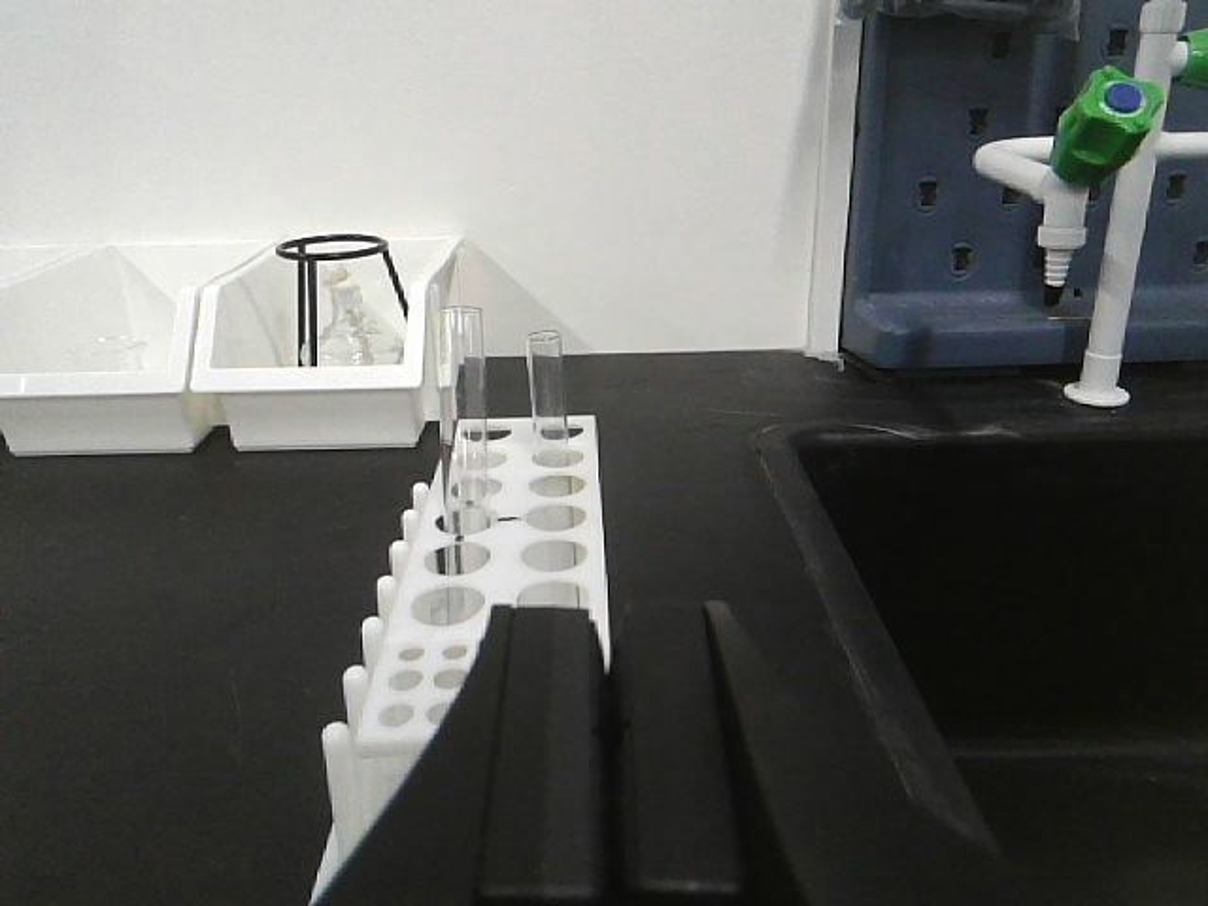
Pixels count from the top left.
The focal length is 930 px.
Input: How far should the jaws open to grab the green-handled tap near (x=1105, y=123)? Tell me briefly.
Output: I'd put it at 3.6 cm.
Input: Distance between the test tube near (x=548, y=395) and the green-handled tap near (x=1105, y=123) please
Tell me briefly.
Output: About 30.3 cm.
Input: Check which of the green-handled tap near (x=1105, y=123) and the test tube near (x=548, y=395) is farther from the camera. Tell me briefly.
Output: The green-handled tap sits farther back.
